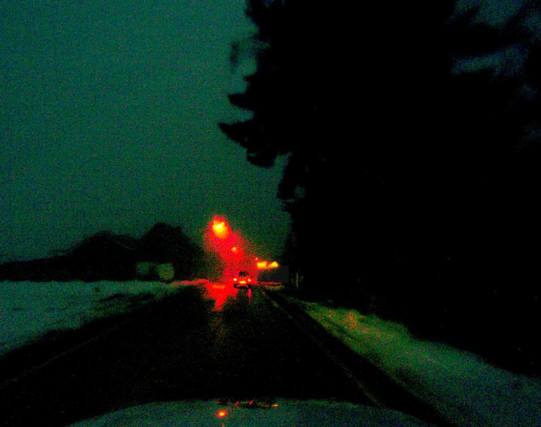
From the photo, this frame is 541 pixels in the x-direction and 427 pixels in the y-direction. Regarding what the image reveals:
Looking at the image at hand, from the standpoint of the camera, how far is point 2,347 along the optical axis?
5835 millimetres

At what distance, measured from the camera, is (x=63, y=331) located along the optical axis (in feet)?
24.0

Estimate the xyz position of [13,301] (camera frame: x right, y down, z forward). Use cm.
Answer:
(-1194, 405, 1525)

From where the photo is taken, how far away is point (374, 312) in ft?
30.3

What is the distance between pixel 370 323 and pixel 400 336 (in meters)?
1.36

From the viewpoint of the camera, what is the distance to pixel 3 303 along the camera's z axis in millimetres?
14720

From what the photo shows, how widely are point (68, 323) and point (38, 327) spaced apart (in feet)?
5.31

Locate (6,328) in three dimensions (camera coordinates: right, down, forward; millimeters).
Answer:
(-7011, 2993, 8591)

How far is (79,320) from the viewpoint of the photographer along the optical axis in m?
8.45

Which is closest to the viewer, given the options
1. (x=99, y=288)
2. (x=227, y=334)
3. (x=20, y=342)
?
(x=20, y=342)

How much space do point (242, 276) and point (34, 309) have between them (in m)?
18.9

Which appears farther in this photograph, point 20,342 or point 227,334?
point 227,334

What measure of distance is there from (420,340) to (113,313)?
8763mm

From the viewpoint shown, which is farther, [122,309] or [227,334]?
[122,309]

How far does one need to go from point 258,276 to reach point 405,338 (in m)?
25.8

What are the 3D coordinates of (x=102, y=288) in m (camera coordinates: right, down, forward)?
(-5.38, 2.37, 10.80)

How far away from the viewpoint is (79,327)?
7.93 meters

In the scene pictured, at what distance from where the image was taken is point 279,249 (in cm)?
3205

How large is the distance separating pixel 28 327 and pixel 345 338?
808cm

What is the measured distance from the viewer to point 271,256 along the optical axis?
3193cm

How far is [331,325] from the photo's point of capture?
8.37 meters

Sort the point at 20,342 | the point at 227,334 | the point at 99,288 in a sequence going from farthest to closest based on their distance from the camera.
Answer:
the point at 99,288, the point at 227,334, the point at 20,342
